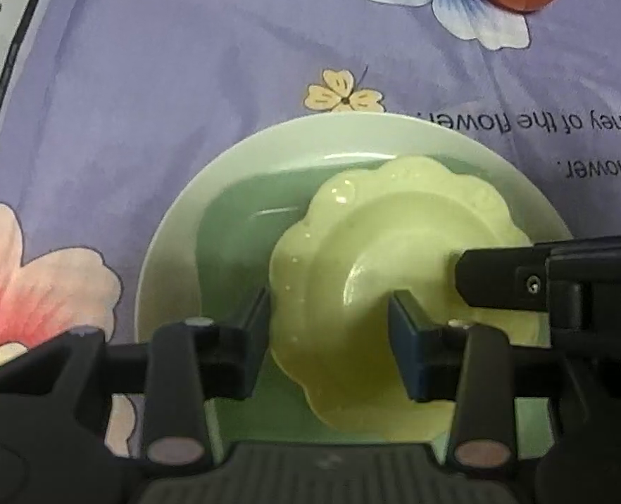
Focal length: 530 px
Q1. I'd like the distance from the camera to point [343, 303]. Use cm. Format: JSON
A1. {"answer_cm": 16.1}

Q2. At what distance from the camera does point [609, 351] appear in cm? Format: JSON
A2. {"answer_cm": 8.4}

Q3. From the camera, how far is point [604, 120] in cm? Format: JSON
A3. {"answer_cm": 27.9}

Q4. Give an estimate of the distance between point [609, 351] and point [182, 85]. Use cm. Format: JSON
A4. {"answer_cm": 23.9}

